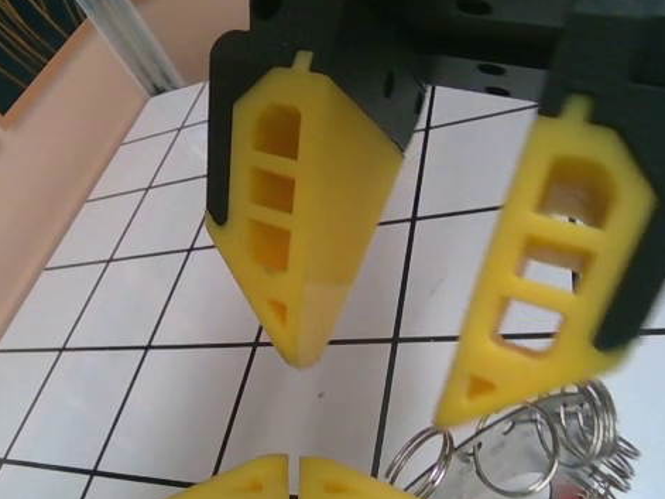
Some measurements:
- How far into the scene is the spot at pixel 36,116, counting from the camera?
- 24.7 in
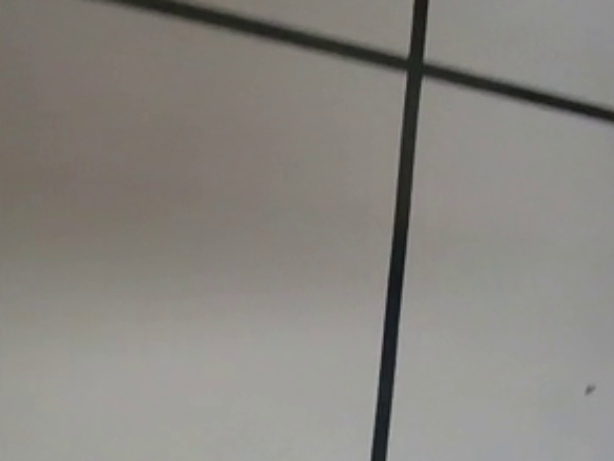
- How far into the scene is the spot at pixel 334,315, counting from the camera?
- 7.0 in
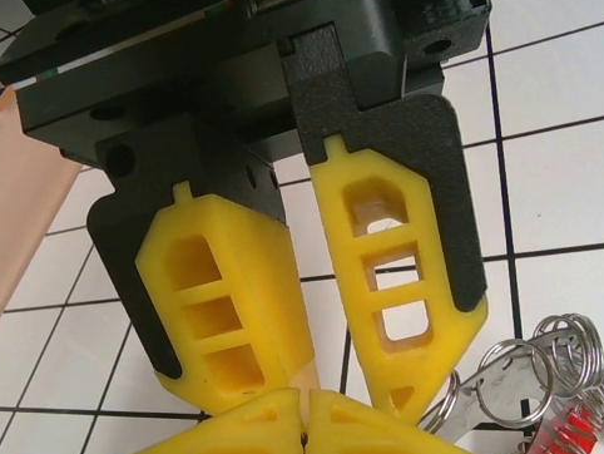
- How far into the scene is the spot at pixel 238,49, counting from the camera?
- 3.5 in
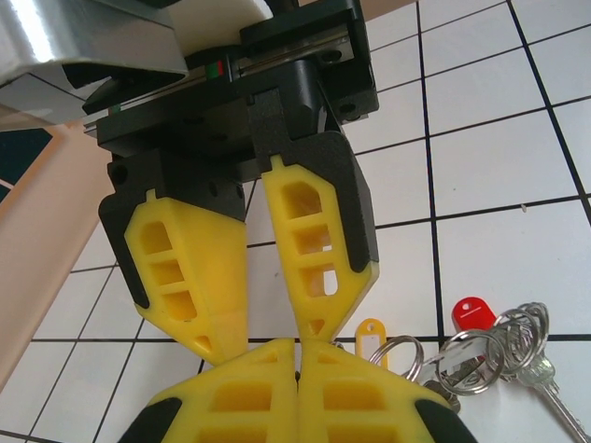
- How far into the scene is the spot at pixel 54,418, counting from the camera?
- 14.4 in
